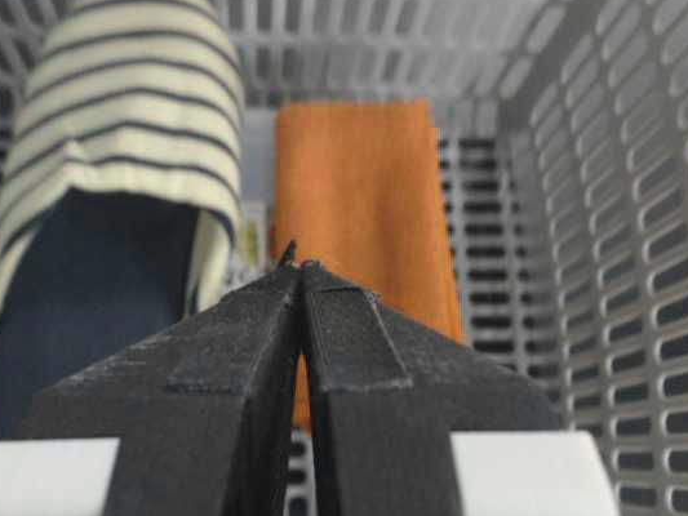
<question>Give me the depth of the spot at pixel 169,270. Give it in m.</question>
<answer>About 0.366 meters</answer>
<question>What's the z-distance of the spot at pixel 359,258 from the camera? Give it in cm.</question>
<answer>About 37.0 centimeters</answer>
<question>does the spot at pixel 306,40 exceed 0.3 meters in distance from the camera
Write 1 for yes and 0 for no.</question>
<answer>1</answer>
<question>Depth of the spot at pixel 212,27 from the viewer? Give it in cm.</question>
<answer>About 39.3 centimeters</answer>
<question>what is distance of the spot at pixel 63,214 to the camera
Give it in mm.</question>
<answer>About 355 millimeters</answer>
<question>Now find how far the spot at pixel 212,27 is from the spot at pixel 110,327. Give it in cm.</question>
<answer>About 15.3 centimeters</answer>
